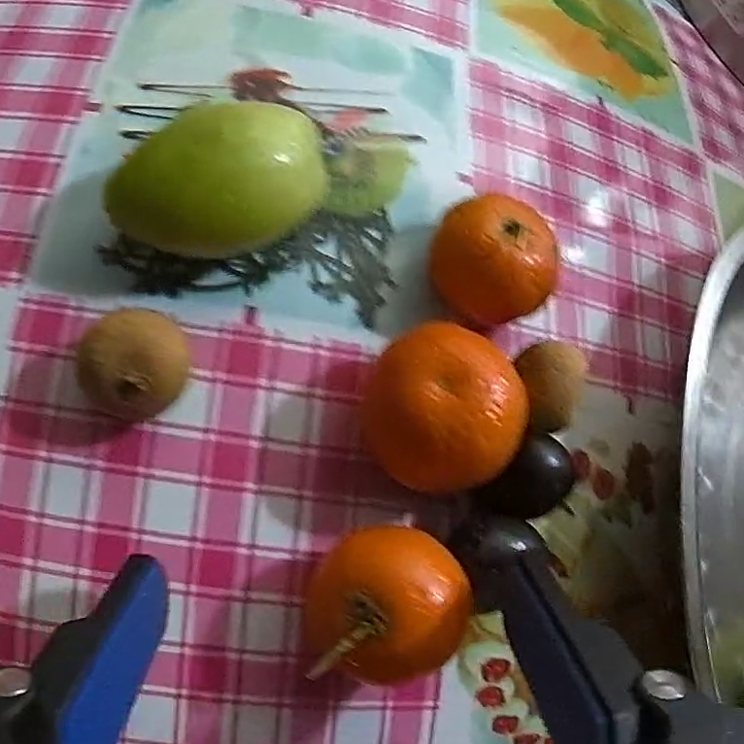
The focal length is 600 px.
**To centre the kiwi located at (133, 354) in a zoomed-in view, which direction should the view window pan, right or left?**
left

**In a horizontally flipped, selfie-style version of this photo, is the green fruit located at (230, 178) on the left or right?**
right

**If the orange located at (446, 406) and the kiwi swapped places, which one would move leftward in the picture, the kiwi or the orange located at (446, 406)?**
the orange

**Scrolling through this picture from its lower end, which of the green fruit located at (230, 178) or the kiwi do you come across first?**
the kiwi

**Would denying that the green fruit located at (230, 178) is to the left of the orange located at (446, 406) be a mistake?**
yes

